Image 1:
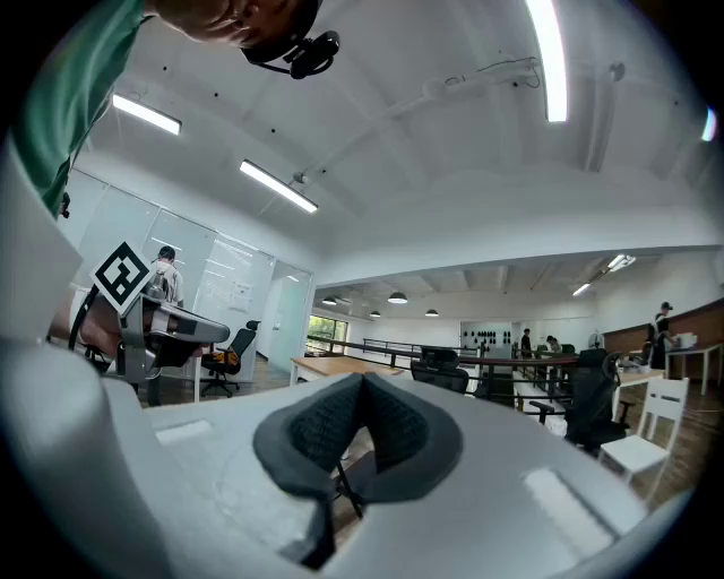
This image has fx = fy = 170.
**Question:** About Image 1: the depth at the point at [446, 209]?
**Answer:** It's about 2.38 metres away.

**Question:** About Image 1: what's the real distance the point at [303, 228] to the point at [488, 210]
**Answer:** Close to 3.59 metres.

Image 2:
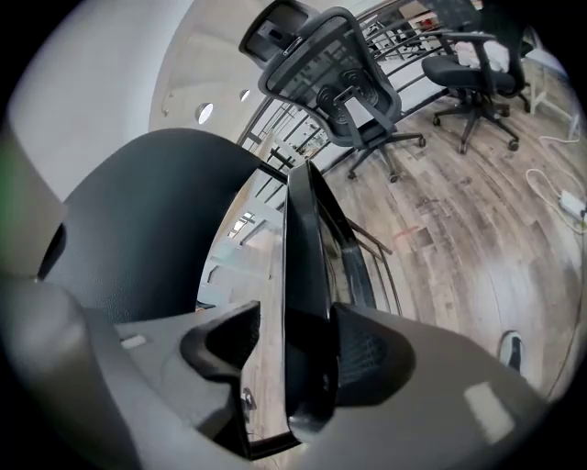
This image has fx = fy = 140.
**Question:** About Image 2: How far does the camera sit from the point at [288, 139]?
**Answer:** It's 1.36 metres away.

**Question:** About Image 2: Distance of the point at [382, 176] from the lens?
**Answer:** 0.92 metres from the camera.

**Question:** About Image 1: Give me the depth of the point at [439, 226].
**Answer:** I'd estimate 2.40 metres.

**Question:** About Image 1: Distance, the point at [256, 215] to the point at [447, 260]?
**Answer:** Straight line: 3.51 metres.

